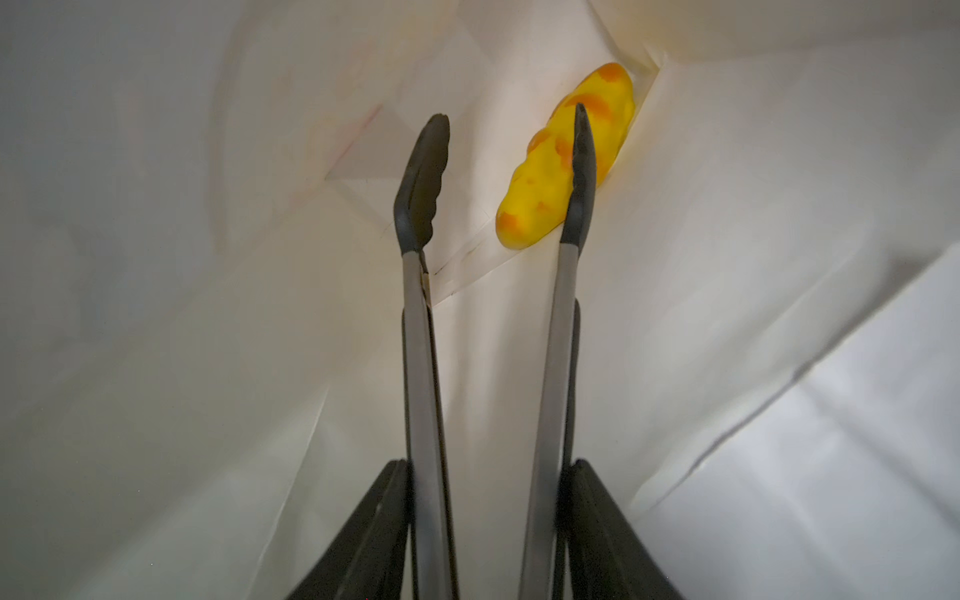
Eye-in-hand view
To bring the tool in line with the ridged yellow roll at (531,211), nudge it right.
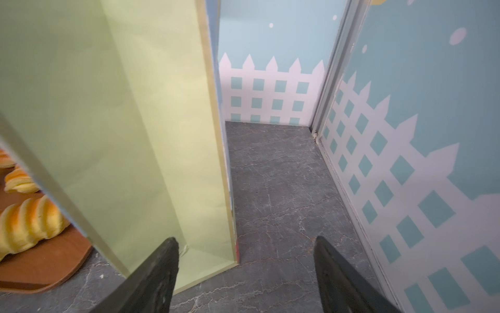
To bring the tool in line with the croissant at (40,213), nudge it left.
